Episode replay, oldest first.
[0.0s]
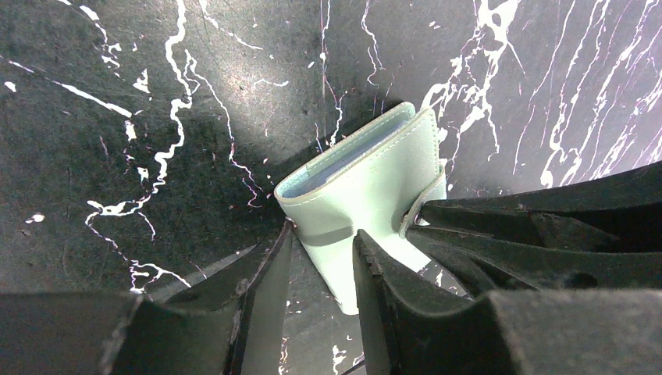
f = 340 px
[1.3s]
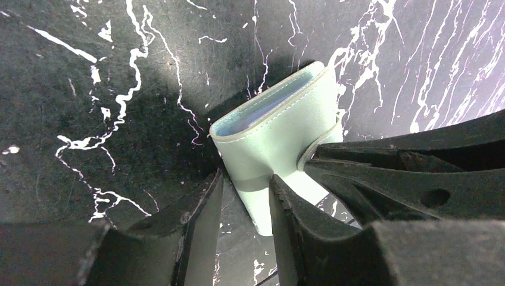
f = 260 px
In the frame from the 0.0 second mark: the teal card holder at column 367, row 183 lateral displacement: Right by 20 mm.
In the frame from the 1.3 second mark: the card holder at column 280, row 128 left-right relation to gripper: Right.
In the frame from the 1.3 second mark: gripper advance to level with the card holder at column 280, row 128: 8 mm.
